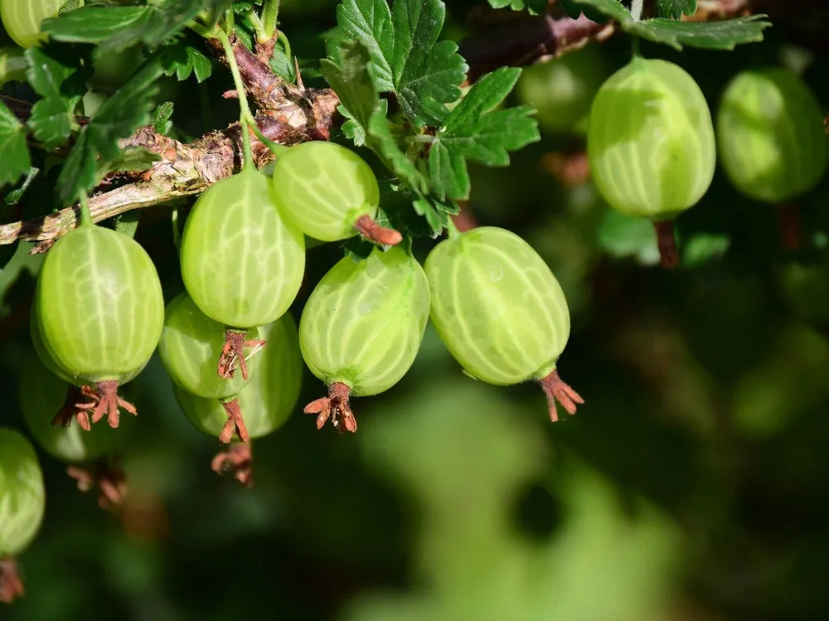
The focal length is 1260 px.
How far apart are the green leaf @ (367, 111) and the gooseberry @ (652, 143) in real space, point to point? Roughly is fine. 4 centimeters
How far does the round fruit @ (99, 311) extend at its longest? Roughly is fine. 2 centimeters
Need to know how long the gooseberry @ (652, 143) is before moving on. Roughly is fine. 3 centimeters
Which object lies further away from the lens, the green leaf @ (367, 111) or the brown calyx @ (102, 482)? The brown calyx
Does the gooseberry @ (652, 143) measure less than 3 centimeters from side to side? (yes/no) Yes
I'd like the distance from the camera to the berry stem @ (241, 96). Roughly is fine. 15 centimeters
